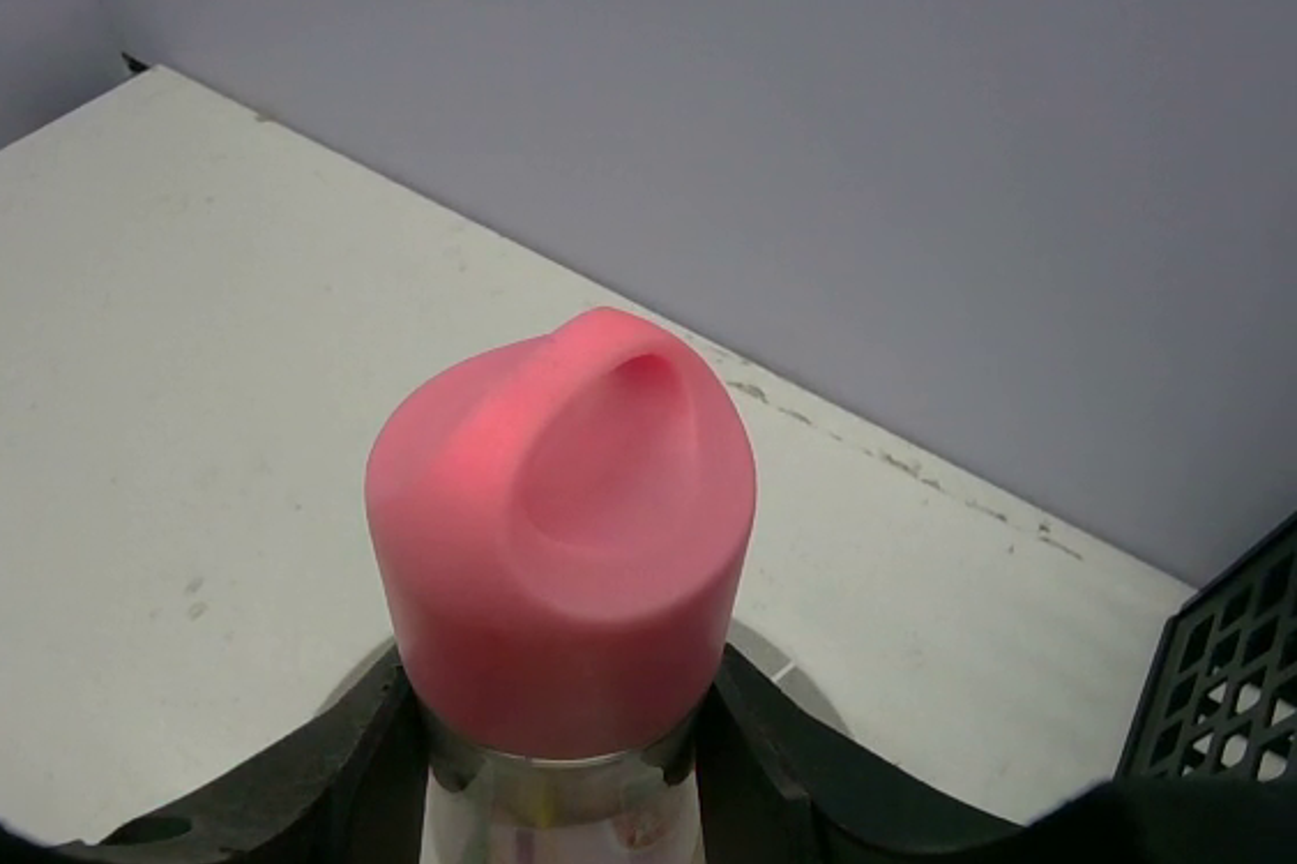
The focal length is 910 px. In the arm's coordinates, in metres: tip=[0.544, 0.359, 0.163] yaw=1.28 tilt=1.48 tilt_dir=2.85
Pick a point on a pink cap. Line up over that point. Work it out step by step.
Pink cap: pixel (563, 482)
Spot straight below the gripper: (559, 671)
Error right in the image ≈ -0.002 m
Error up in the image ≈ -0.008 m, ignoring height (the point only appears above the landing spot because of the viewpoint)
Image right, in the arm's axes = (cos(yaw), sin(yaw)) = (cos(1.28), sin(1.28)) = (0.287, 0.958)
Image up, in the arm's axes = (-sin(yaw), cos(yaw)) = (-0.958, 0.287)
Move = error right × image right + error up × image up = -0.002 × (0.287, 0.958) + (-0.008) × (-0.958, 0.287) = (0.007, -0.004) m
Target = tip + move = (0.544, 0.359) + (0.007, -0.004) = (0.551, 0.355) m
Distance to move = √(0.007² + (-0.004)²) = 0.008 m
Already lined up (within 0.02 m)? 0.008 < 0.02, so yes
